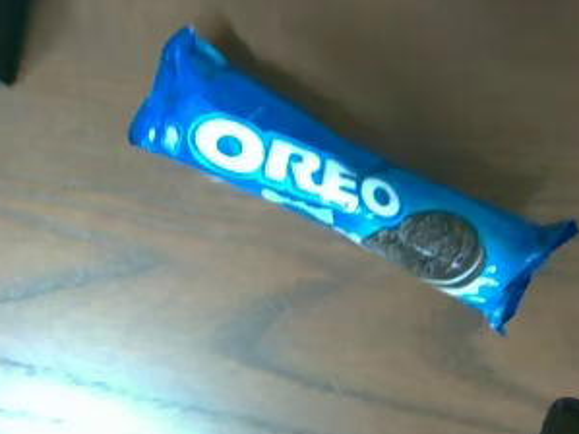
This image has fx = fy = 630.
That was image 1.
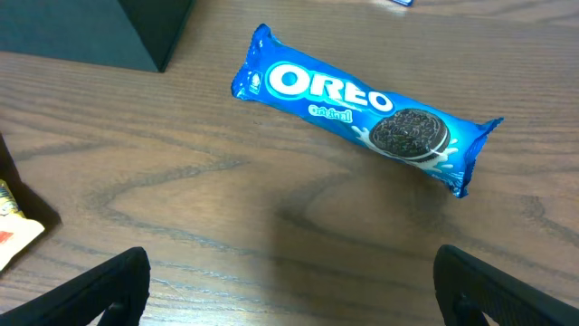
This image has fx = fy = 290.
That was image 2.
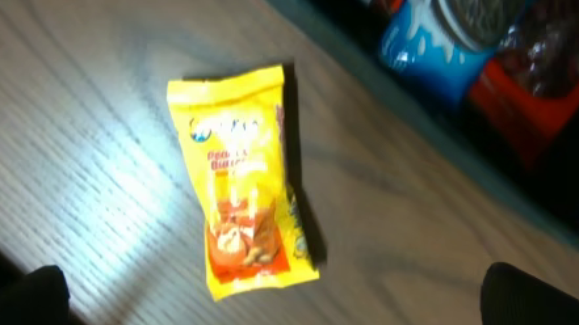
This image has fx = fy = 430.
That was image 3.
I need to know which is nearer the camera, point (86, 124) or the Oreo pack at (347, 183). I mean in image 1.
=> Oreo pack at (347, 183)
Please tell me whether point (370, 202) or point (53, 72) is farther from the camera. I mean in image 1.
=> point (53, 72)
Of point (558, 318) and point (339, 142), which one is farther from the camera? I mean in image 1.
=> point (558, 318)
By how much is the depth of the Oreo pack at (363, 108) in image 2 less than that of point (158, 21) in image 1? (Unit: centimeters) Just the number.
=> 10.3
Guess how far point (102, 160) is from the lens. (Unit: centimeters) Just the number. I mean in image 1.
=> 28.8
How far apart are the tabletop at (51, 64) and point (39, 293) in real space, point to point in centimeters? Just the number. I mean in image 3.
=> 19.8
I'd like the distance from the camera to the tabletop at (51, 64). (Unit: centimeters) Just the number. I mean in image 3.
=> 24.1
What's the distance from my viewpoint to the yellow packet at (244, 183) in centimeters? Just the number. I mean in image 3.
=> 22.9
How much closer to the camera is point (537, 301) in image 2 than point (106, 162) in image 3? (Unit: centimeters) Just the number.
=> 19.0
